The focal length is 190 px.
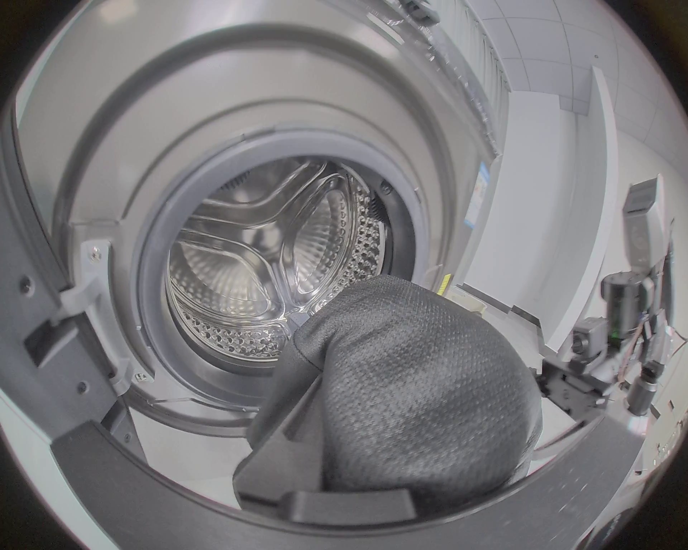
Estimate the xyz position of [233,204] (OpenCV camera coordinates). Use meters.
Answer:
(-0.229, -0.146, 0.339)

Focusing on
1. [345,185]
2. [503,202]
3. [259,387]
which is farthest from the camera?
[503,202]

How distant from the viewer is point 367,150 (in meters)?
0.14

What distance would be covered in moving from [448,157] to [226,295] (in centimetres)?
51.6

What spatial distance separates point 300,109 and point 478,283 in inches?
102.94

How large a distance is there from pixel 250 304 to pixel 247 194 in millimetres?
276

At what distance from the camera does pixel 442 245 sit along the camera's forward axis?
10.98 inches

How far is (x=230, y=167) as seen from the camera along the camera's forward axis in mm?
92

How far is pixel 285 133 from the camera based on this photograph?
0.10 meters

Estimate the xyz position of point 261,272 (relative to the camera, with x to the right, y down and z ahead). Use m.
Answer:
(-0.203, -0.006, 0.437)

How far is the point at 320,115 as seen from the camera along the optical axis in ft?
0.36

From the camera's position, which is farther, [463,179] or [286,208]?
[286,208]

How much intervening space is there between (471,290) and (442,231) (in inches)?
94.52

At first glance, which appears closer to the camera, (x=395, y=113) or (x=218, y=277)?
(x=395, y=113)

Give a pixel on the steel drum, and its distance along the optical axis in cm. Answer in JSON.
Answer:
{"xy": [265, 265], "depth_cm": 43.2}

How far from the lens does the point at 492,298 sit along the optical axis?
1903 mm

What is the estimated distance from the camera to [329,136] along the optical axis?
0.12m

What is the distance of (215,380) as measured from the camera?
16.6 cm
